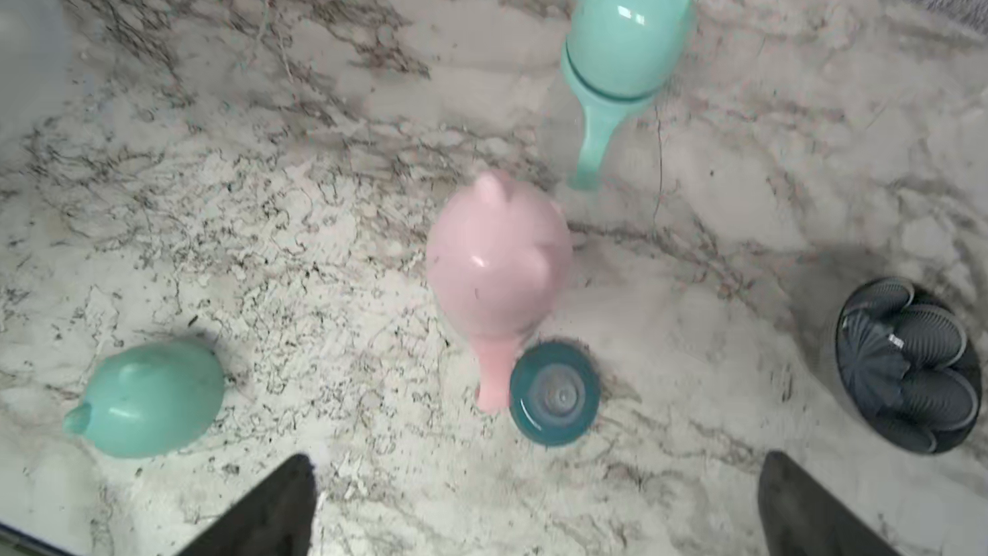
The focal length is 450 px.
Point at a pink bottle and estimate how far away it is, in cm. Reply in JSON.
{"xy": [499, 249], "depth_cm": 17.7}
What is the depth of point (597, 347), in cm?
35.9
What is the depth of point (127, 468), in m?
0.292
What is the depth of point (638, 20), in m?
0.232
